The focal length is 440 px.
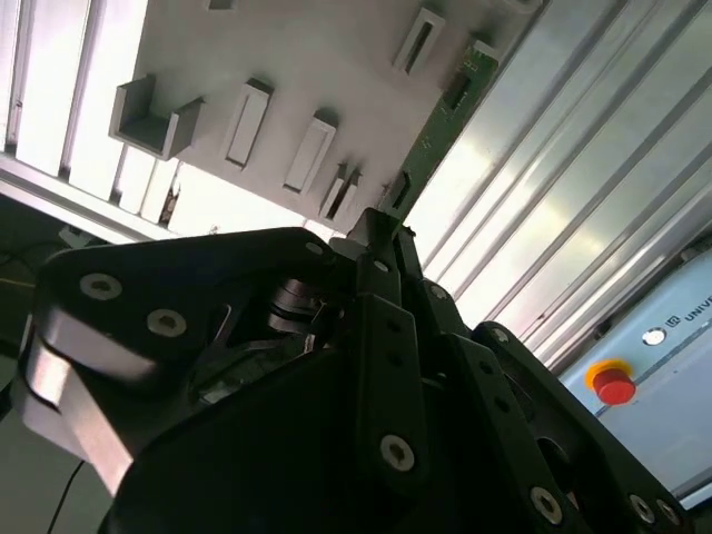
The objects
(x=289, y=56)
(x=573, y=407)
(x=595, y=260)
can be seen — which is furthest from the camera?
(x=595, y=260)

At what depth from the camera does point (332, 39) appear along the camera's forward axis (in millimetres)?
269

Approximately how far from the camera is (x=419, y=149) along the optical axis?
0.561 feet

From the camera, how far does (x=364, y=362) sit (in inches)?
3.17

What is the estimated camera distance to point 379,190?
1.045 ft

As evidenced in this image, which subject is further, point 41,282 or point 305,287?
point 305,287

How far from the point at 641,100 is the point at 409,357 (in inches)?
11.51

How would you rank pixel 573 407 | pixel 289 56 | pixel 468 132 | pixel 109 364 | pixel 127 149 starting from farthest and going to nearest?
pixel 127 149
pixel 468 132
pixel 289 56
pixel 573 407
pixel 109 364

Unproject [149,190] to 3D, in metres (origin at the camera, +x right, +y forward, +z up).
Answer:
(-0.158, 0.338, 0.056)

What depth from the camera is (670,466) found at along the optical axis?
0.43 metres

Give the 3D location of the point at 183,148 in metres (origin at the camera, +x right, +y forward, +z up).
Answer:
(-0.115, 0.295, 0.077)

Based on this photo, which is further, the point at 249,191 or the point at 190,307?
the point at 249,191

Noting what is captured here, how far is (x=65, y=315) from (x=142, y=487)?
0.03m

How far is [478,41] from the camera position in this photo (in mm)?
246

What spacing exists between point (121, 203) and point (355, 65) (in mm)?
210

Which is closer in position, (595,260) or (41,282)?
(41,282)

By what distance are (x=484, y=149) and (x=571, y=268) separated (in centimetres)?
12.7

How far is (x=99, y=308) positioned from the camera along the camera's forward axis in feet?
0.23

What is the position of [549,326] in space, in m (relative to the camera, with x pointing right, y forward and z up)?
(0.170, 0.383, -0.055)

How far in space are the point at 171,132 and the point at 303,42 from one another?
0.320ft

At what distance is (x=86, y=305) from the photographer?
0.07 meters

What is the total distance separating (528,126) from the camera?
0.30 meters

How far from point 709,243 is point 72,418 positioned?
1.307 feet
